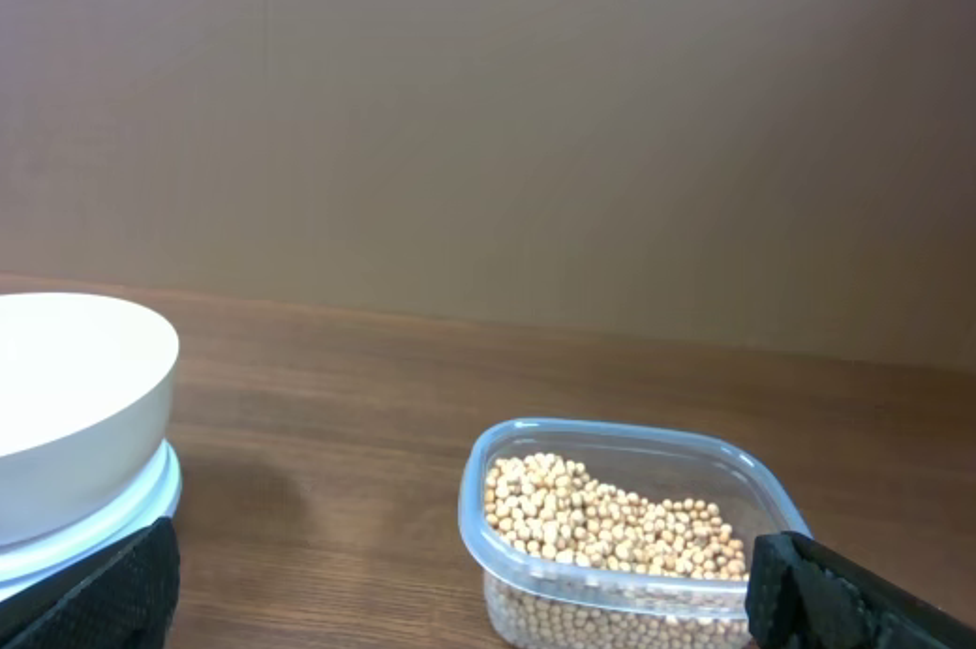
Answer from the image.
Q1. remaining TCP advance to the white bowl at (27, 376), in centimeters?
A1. 24 cm

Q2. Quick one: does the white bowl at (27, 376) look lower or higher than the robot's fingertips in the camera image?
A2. higher

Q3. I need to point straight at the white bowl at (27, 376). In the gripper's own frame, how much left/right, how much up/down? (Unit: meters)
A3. left 0.27 m and down 0.10 m

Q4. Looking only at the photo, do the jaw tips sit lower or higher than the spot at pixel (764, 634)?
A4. higher

